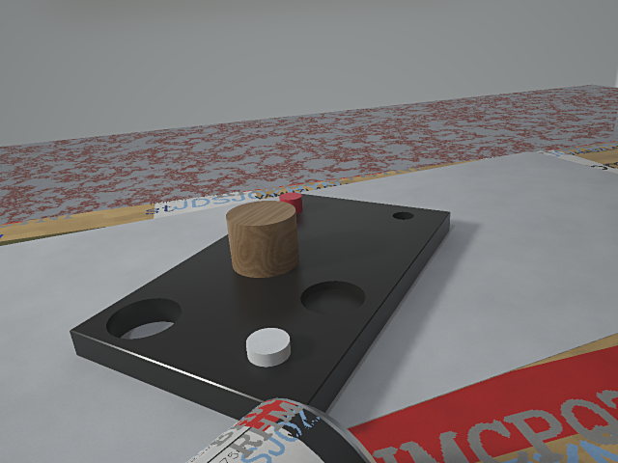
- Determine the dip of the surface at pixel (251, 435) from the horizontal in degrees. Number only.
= 16
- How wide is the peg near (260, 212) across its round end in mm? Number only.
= 39
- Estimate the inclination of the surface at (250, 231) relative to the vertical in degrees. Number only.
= 0
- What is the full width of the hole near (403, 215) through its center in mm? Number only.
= 15
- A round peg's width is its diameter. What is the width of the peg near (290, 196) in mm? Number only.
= 17
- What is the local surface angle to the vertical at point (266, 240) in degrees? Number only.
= 0
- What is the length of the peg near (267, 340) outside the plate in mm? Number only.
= 6
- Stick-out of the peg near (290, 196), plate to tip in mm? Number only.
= 12
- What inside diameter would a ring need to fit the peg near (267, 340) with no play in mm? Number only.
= 18
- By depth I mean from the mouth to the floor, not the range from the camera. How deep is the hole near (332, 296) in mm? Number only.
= 5
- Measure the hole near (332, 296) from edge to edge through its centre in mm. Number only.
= 32
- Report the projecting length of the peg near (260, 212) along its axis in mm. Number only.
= 31
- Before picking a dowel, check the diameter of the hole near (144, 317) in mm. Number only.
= 35
